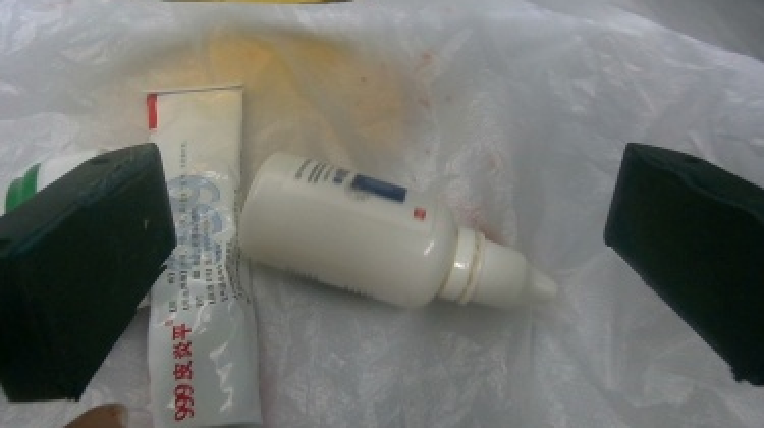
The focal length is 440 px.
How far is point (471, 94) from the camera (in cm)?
17.4
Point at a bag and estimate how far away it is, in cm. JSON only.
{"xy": [547, 66], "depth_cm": 18.9}
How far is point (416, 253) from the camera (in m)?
0.11
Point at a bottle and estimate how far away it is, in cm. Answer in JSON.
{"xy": [363, 235], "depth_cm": 11.4}
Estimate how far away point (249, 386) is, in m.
0.10
